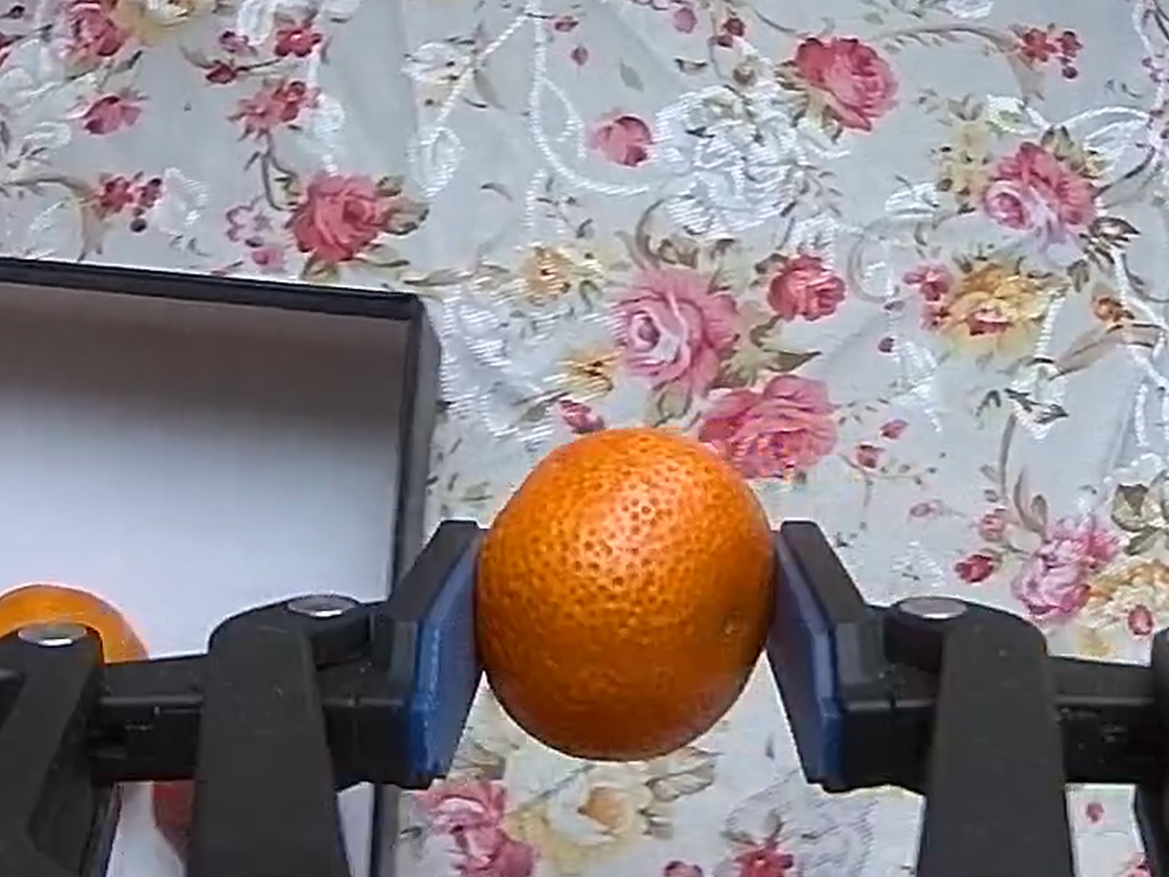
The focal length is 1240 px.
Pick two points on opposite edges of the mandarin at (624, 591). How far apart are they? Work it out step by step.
True size ≈ 3.9 cm
Edge pixels: (624, 428), (624, 762)
Size in the image = 762 - 428 = 334 px
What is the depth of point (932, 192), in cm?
27.9
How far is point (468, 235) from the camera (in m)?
0.272
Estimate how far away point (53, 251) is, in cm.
26.8
